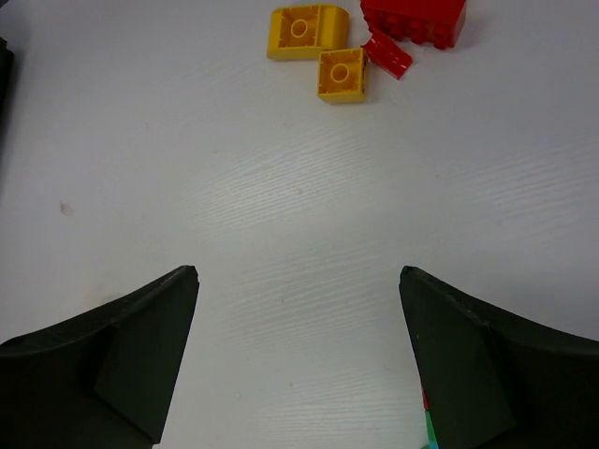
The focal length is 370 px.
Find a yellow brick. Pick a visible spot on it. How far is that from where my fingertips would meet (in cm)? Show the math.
Where the fingertips would meet: at (296, 274), depth ≈ 14.9 cm
Yellow brick: at (309, 30), depth ≈ 26.5 cm
Ahead = object depth - fingertip depth = 26.5 - 14.9 = 11.6 cm
Right of the fingertips ≈ 0.9 cm
Down from the fingertips ≈ -16.0 cm
Total distance = √(ahead² + right² + down²) = √(11.6² + 0.9² + (-16.0)²) = 19.8 cm
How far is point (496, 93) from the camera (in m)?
0.238
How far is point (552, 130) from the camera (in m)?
0.227
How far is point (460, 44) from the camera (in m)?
0.245
